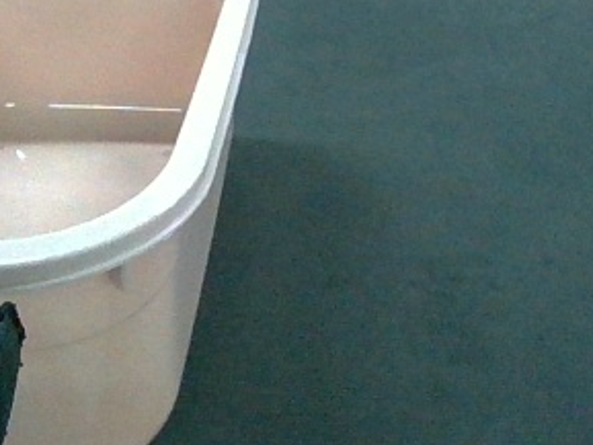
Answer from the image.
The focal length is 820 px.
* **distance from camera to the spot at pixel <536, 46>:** 70cm
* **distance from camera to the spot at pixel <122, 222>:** 24cm
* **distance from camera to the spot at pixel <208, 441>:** 36cm
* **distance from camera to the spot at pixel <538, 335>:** 41cm
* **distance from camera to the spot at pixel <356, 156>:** 54cm
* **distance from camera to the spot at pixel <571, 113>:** 60cm
